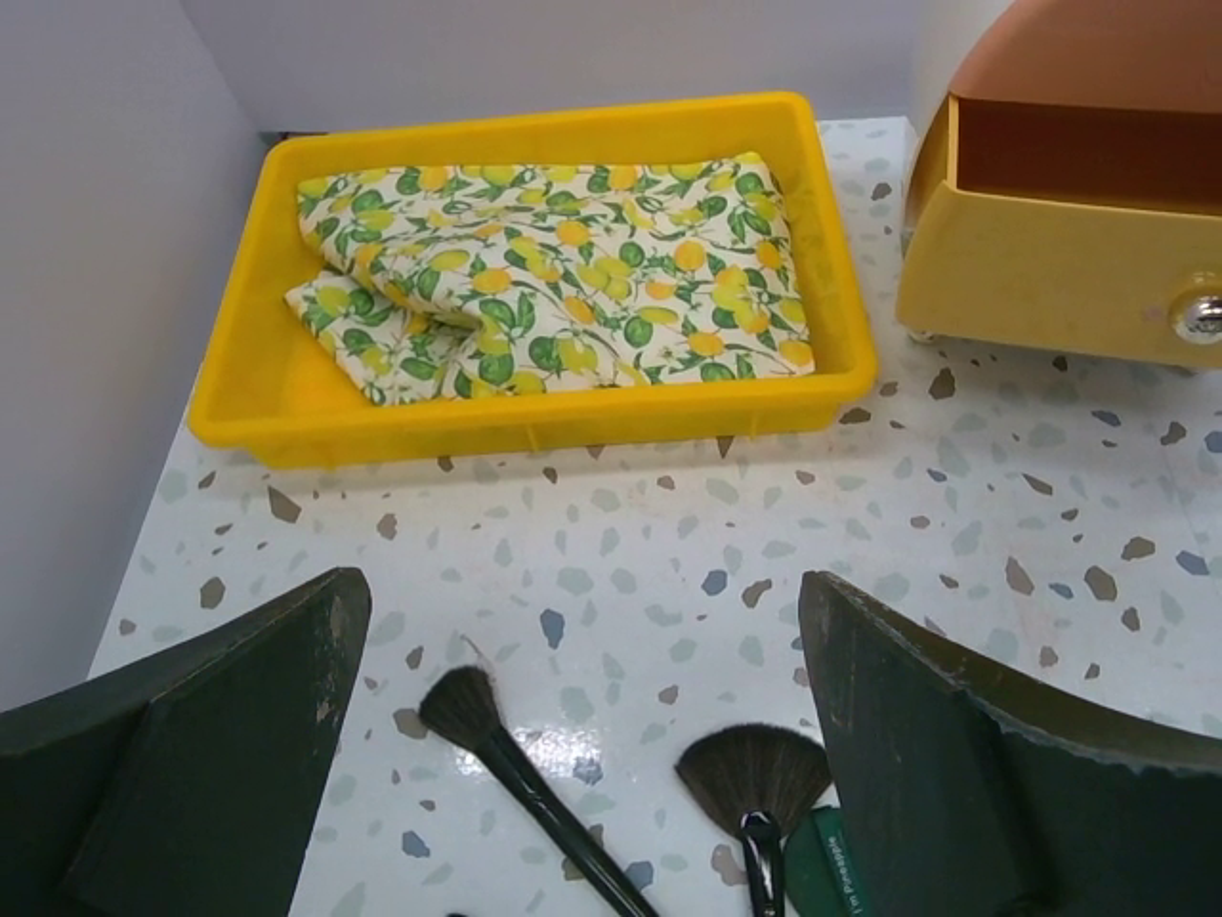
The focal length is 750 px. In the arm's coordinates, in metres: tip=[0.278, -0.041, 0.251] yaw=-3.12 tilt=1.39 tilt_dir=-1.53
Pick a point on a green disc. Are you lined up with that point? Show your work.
Green disc: pixel (837, 870)
Spot straight below the gripper: (651, 777)
Gap right in the image ≈ 0.079 m
Gap up in the image ≈ -0.041 m
Image right, in the arm's axes = (cos(yaw), sin(yaw)) = (cos(-3.12), sin(-3.12)) = (-1.000, -0.022)
Image up, in the arm's axes = (-sin(yaw), cos(yaw)) = (0.022, -1.000)
Move = gap right × image right + gap up × image up = 0.079 × (-1.000, -0.022) + (-0.041) × (0.022, -1.000) = (-0.080, 0.039) m
Target = tip + move = (0.278, -0.041) + (-0.080, 0.039) = (0.198, -0.002) m
Distance to move = √((-0.080)² + 0.039²) = 0.089 m
Lined up (within 0.02 m)? 0.089 ≥ 0.02, so no
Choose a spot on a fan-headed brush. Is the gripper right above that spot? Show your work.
Fan-headed brush: pixel (757, 780)
Spot straight below the gripper: (651, 777)
Gap right in the image ≈ 0.048 m
Gap up in the image ≈ -0.004 m
Image right, in the arm's axes = (cos(yaw), sin(yaw)) = (cos(-3.12), sin(-3.12)) = (-1.000, -0.022)
Image up, in the arm's axes = (-sin(yaw), cos(yaw)) = (0.022, -1.000)
Move = gap right × image right + gap up × image up = 0.048 × (-1.000, -0.022) + (-0.004) × (0.022, -1.000) = (-0.048, 0.003) m
Target = tip + move = (0.278, -0.041) + (-0.048, 0.003) = (0.230, -0.038) m
Distance to move = √((-0.048)² + 0.003²) = 0.048 m
Lined up (within 0.02 m)? 0.048 ≥ 0.02, so no
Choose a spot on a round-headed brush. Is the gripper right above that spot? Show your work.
Round-headed brush: pixel (512, 761)
Spot straight below the gripper: (651, 777)
Gap right in the image ≈ -0.066 m
Gap up in the image ≈ 0.006 m
Image right, in the arm's axes = (cos(yaw), sin(yaw)) = (cos(-3.12), sin(-3.12)) = (-1.000, -0.022)
Image up, in the arm's axes = (-sin(yaw), cos(yaw)) = (0.022, -1.000)
Move = gap right × image right + gap up × image up = -0.066 × (-1.000, -0.022) + 0.006 × (0.022, -1.000) = (0.066, -0.005) m
Target = tip + move = (0.278, -0.041) + (0.066, -0.005) = (0.344, -0.046) m
Distance to move = √(0.066² + (-0.005)²) = 0.066 m
Lined up (within 0.02 m)? 0.066 ≥ 0.02, so no
